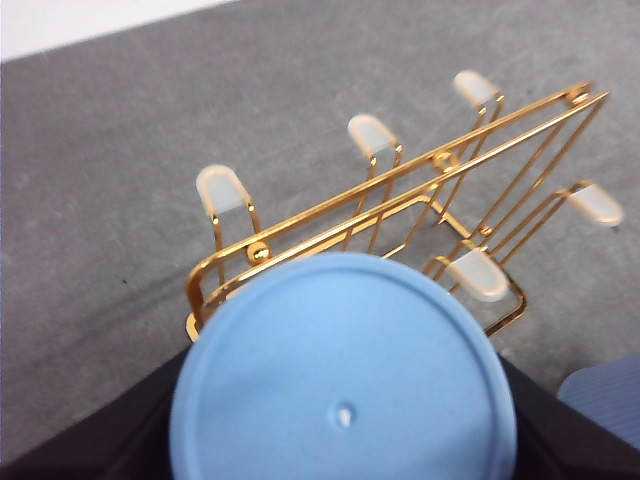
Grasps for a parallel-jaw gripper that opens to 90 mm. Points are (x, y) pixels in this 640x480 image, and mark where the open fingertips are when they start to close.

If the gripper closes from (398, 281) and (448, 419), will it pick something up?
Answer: No

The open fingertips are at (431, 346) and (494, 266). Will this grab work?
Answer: Yes

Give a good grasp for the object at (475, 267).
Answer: [[461, 244], [465, 366]]

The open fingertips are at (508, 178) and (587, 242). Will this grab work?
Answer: No

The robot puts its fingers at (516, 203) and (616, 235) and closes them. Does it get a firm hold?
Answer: Yes

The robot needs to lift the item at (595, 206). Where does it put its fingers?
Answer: [[519, 199], [610, 227]]

